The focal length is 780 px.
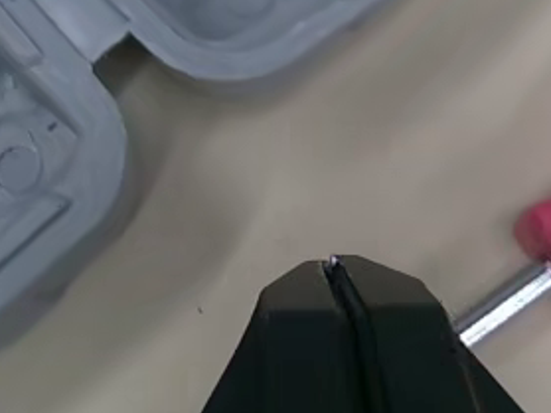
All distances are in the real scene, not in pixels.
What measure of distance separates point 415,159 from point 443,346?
0.220 ft

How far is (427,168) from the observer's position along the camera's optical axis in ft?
0.43

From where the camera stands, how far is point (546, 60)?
0.13m

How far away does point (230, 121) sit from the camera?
135mm

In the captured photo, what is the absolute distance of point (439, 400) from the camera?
65mm

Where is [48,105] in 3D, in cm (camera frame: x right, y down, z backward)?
(-3.5, -1.6, -11.9)

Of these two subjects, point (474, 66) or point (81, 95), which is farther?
point (474, 66)

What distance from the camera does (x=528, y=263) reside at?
0.410 ft

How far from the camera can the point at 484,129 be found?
133 mm

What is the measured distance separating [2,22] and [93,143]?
0.02 metres

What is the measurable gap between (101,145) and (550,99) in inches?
2.99

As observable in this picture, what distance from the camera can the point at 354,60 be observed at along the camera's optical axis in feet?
0.45

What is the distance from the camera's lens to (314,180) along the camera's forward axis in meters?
0.13

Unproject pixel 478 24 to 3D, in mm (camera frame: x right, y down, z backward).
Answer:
(36, -32, -138)

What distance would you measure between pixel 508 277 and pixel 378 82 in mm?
40

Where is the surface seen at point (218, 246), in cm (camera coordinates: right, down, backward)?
(-1.0, 0.7, -13.2)

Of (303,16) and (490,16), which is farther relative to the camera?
(490,16)

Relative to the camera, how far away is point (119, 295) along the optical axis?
0.425ft

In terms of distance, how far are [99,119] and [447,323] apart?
57 mm

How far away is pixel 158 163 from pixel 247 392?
2.82 inches

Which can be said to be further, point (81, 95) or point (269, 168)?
point (269, 168)
